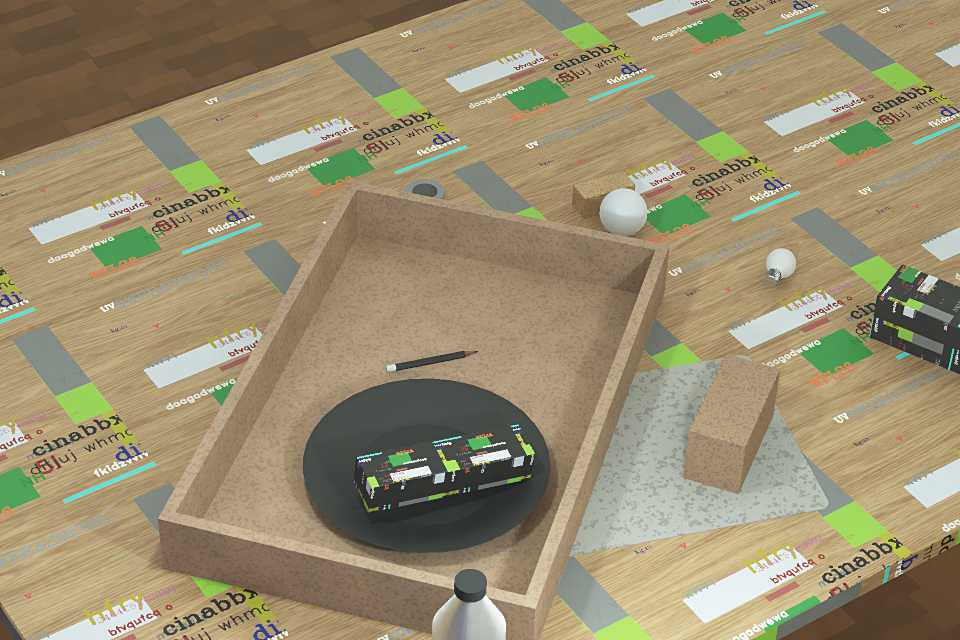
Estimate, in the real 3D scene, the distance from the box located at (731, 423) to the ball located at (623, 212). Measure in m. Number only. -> 0.41
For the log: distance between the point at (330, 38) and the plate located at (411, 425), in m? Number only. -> 1.90
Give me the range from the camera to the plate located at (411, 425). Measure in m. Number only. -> 2.45
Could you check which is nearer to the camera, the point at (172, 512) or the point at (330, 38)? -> point at (172, 512)
